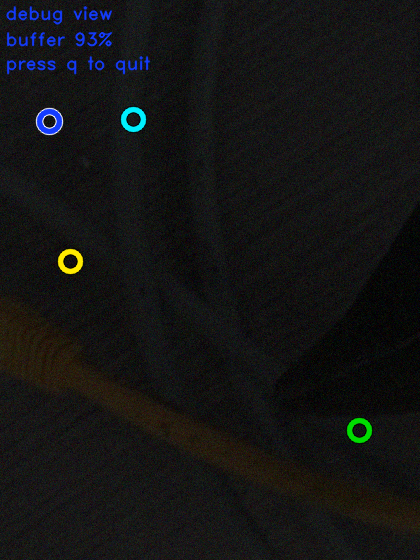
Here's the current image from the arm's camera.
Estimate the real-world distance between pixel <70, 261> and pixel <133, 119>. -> 3.7 cm
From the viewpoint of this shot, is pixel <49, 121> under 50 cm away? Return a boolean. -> True
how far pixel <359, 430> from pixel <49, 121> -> 10.6 cm
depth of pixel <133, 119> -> 20.7 cm
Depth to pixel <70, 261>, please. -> 22.0 cm
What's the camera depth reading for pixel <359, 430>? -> 21.6 cm
